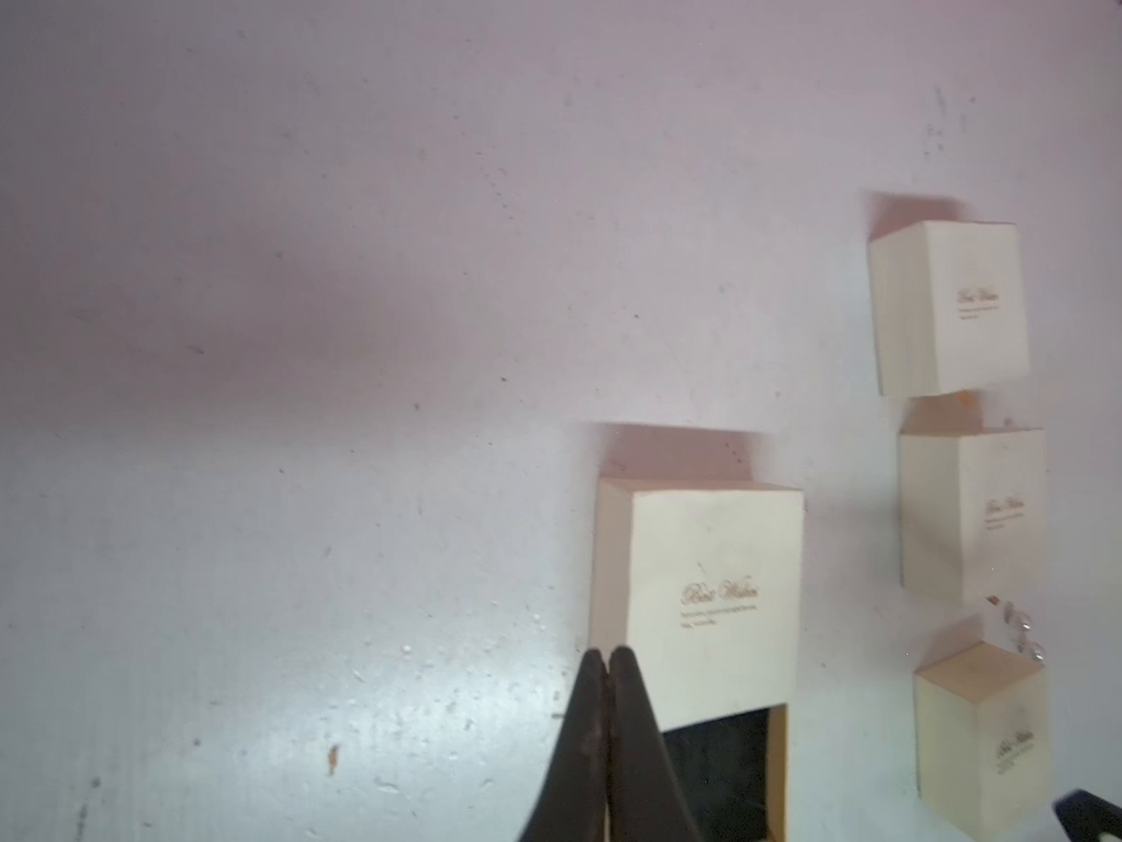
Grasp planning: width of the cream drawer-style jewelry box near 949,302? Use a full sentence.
The width across the cream drawer-style jewelry box near 949,302 works out to 95 millimetres.
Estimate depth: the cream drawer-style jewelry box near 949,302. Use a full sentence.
In camera coordinates, the cream drawer-style jewelry box near 949,302 has a depth of 263 millimetres.
